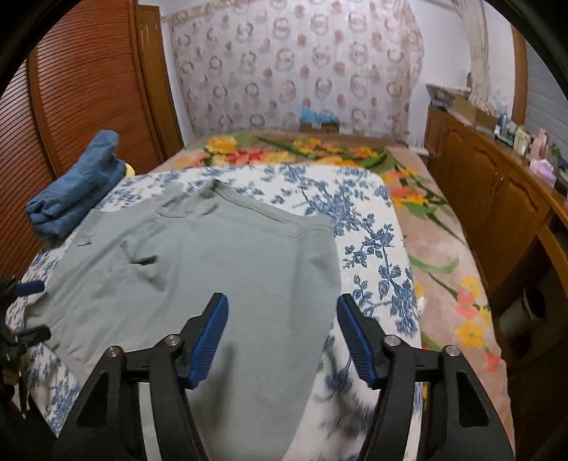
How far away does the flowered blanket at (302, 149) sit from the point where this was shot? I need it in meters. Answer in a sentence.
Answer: The distance between the lens and the flowered blanket at (302, 149) is 0.879 meters.
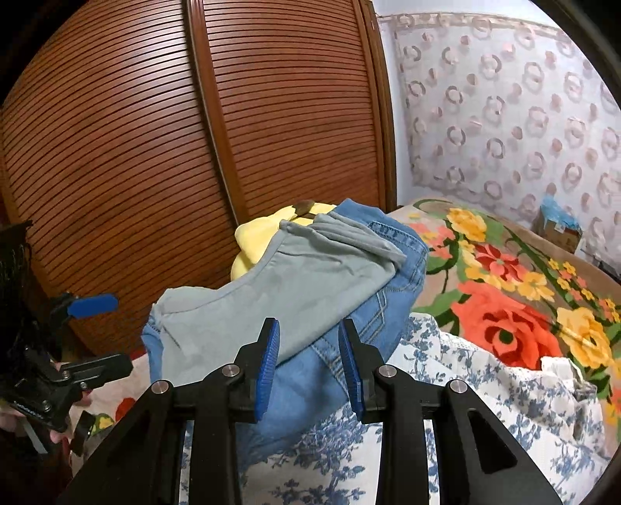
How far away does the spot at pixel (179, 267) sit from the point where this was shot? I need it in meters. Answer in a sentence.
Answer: The distance between the lens and the spot at pixel (179, 267) is 0.669 meters.
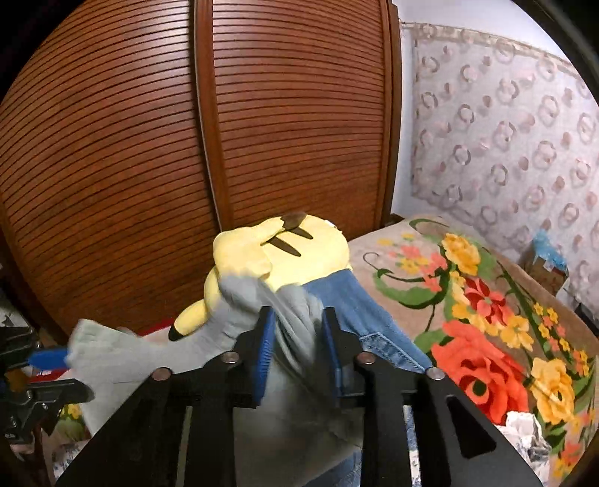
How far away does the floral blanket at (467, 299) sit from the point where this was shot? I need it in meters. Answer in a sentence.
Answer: The distance between the lens and the floral blanket at (467, 299) is 0.608 meters.
